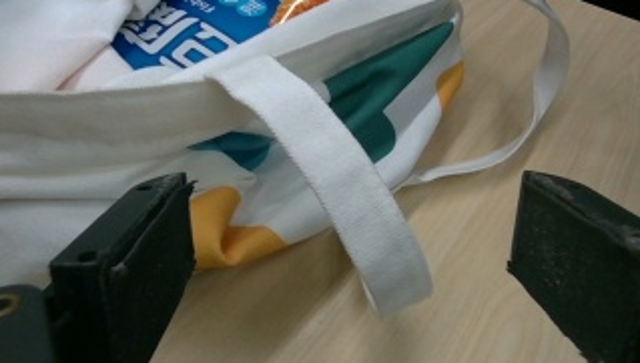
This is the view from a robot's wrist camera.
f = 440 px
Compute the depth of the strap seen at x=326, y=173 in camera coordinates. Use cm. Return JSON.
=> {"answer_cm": 14.0}
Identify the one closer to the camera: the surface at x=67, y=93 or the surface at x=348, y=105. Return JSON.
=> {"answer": "surface at x=67, y=93"}
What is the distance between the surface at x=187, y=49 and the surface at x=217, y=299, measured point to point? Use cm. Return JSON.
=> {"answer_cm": 13.2}
